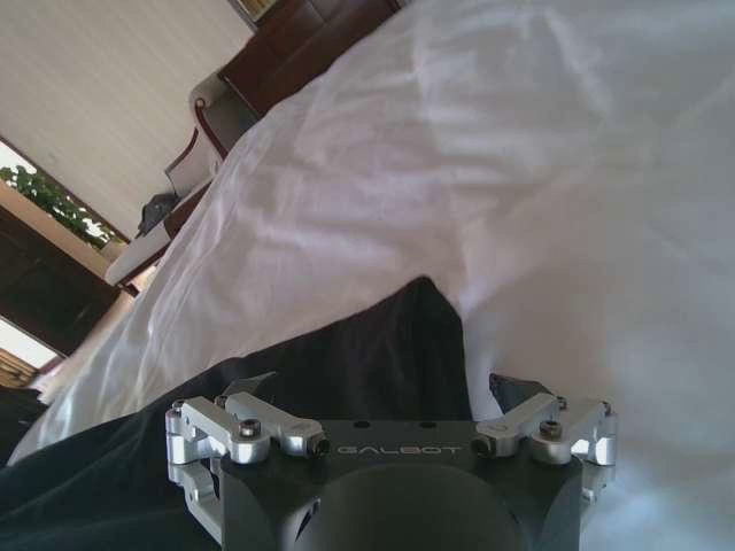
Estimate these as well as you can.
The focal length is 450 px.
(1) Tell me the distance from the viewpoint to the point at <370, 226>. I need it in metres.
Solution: roughly 0.438 m
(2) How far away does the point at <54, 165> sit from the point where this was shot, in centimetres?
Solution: roughly 391.6 cm
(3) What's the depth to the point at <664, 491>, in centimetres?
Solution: roughly 14.0 cm
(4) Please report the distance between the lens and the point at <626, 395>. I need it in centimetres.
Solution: roughly 16.7 cm
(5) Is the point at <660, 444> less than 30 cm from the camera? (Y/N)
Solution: Y
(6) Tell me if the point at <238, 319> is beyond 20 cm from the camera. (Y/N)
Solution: Y
